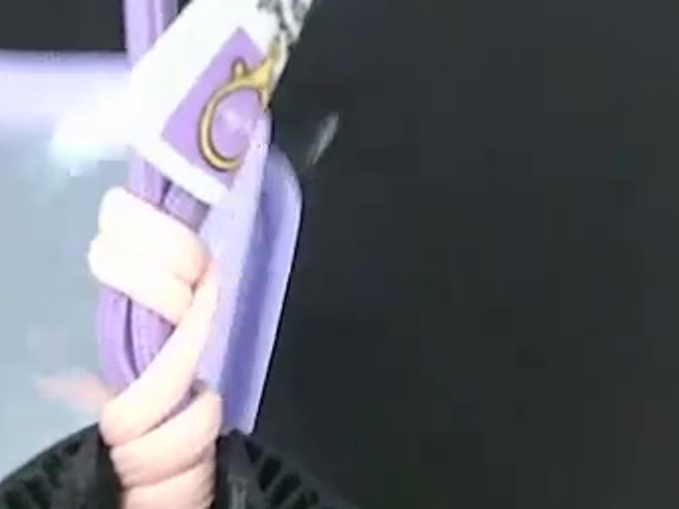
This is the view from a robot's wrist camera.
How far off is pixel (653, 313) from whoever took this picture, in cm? roughly 27.9 centimetres
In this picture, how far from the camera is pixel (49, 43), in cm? roughly 28.7 centimetres
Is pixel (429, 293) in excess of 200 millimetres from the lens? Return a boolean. true
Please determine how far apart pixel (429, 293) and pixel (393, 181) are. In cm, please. roughly 3.6 centimetres
